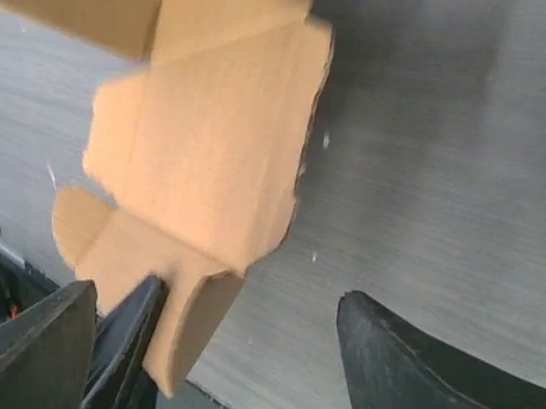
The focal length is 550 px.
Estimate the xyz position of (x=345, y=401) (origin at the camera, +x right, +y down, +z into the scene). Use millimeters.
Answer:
(39, 107, 296)

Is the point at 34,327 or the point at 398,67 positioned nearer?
the point at 34,327

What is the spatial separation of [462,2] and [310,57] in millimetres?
83

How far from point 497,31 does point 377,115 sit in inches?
2.35

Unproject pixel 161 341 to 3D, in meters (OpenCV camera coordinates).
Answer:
(-0.043, 0.052, 0.204)

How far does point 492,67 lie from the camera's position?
8.89 inches

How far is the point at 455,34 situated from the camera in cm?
23.2

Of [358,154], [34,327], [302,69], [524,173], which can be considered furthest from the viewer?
[358,154]

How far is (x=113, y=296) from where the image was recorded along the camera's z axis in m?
0.241

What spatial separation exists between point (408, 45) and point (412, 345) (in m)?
0.176

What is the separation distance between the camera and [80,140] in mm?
420

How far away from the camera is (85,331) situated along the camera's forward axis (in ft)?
0.449

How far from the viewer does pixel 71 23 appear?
30.2 centimetres

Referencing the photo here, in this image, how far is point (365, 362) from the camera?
0.401 ft

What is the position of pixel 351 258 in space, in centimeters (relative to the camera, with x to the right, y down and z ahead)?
(3.9, 2.8, 28.1)

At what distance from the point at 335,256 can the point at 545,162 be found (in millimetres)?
108

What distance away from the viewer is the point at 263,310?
325 millimetres

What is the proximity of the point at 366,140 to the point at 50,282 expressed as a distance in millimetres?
351

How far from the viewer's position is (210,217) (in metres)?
0.222

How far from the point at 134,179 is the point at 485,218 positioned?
17.2 centimetres

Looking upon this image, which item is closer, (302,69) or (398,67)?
(302,69)

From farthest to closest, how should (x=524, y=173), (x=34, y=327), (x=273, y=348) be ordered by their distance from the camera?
(x=273, y=348) → (x=524, y=173) → (x=34, y=327)

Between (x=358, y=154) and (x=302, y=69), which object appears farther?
(x=358, y=154)
